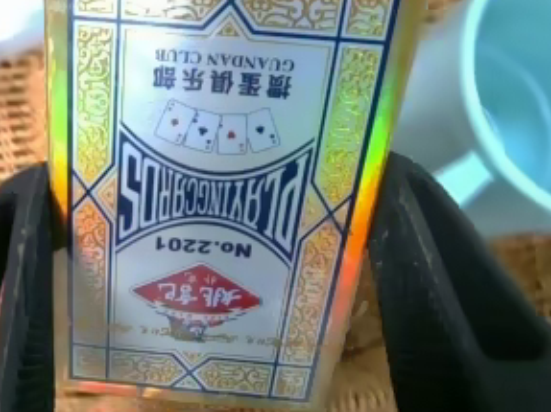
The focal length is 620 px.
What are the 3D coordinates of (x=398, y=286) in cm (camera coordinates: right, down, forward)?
(1.9, 1.3, 10.7)

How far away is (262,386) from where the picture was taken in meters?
0.129

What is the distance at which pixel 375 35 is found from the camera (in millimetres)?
98

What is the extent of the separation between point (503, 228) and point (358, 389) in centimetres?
6.7

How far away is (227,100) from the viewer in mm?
100

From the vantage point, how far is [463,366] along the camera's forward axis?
0.272 feet

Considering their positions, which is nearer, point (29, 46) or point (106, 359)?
point (106, 359)

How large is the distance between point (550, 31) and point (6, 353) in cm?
20.4

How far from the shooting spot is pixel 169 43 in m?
0.095

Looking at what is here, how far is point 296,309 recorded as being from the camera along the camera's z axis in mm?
121

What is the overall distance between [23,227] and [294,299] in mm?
52

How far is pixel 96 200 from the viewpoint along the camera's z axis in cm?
10.6

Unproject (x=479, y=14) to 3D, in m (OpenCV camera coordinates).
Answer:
(0.050, -0.048, 0.166)

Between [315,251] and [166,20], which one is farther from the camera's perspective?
[315,251]

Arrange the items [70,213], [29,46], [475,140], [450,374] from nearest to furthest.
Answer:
[450,374] < [70,213] < [475,140] < [29,46]

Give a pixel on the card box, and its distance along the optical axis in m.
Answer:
[215,173], 0.106 m

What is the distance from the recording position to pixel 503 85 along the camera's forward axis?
0.250m

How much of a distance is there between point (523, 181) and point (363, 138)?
72 mm
